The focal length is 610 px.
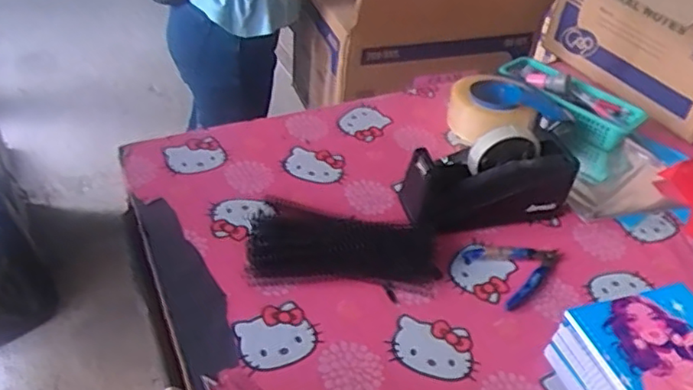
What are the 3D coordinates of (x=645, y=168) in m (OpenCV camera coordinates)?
(0.453, -0.040, 0.927)

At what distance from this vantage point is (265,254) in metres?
0.688

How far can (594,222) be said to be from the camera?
81.0 cm

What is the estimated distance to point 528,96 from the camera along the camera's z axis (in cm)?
95.6

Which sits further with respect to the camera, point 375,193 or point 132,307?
point 132,307

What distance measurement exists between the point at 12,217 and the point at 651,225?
157.9cm

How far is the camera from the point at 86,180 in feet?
7.670

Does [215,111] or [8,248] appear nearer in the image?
[215,111]

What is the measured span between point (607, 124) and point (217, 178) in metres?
0.590

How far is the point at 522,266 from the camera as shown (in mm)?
733

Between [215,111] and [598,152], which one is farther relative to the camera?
[215,111]

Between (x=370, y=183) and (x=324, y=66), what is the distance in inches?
17.98

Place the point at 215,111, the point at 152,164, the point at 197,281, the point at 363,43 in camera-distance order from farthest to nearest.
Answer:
1. the point at 215,111
2. the point at 363,43
3. the point at 152,164
4. the point at 197,281

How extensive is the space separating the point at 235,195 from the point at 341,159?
0.543ft

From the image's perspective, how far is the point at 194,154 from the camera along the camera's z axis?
86.0cm

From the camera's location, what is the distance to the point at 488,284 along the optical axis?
0.710m

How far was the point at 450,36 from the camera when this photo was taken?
3.817 feet

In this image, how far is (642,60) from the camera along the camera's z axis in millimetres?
1025

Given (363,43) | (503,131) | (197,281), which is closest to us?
(197,281)

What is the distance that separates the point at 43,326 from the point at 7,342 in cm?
9.6

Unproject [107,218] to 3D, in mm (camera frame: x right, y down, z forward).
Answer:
(-797, 78, 2043)

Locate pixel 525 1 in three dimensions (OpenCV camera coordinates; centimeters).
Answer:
(33.5, -36.3, 115.0)

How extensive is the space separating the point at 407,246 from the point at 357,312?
0.352 feet
